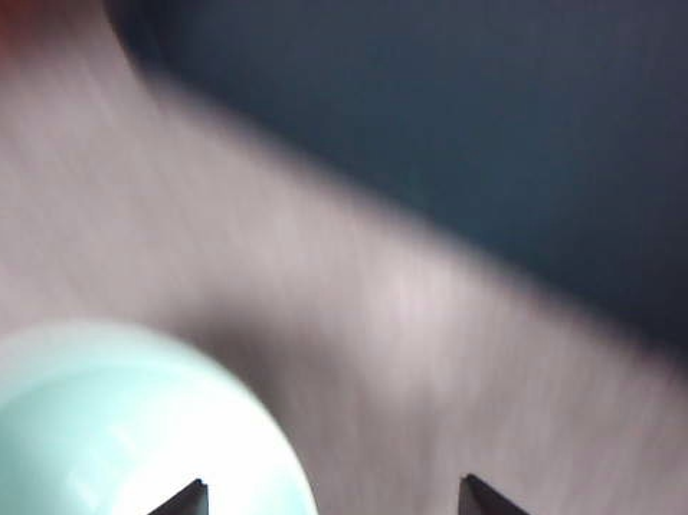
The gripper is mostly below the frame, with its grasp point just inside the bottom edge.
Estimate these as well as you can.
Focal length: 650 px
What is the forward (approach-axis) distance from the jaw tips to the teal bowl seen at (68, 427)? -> 7.7 centimeters
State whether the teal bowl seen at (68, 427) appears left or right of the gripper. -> Left
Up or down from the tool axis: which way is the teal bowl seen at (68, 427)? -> Down
